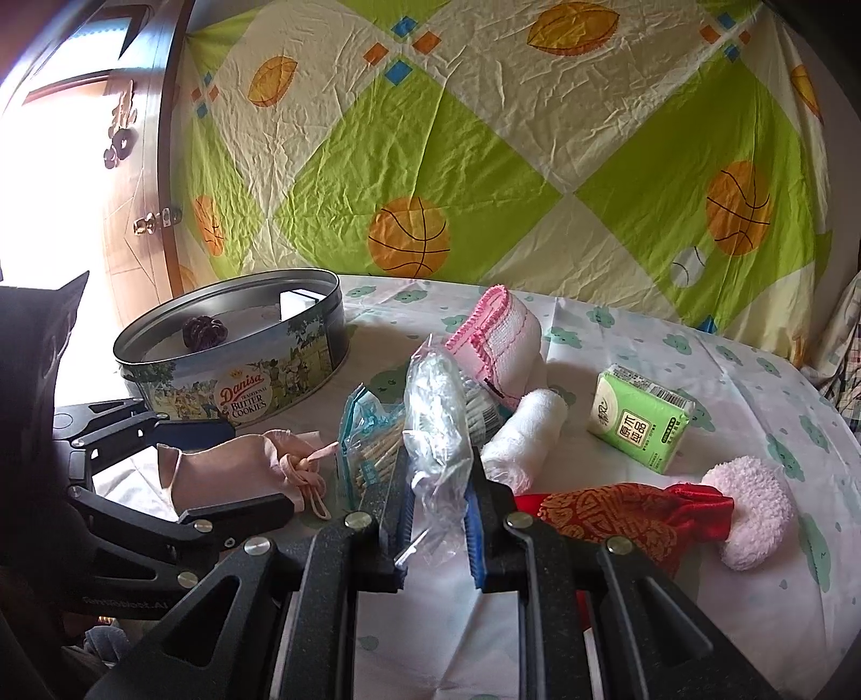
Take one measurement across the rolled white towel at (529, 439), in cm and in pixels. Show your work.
Physical span ≈ 3.0 cm
Edge pixels: (504, 424), (549, 452)
Span in pixels = √((549 - 504)² + (452 - 424)²) = 53 px
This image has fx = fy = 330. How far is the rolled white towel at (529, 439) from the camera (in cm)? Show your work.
Depth = focal length × physical span / span in pixels = 330 × 3.0 / 53 = 18.7 cm
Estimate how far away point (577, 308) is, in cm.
45.4
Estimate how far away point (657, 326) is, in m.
0.404
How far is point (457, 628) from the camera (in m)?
0.106
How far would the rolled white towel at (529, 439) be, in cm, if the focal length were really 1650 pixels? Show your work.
Depth = focal length × physical span / span in pixels = 1650 × 3.0 / 53 = 93.4 cm
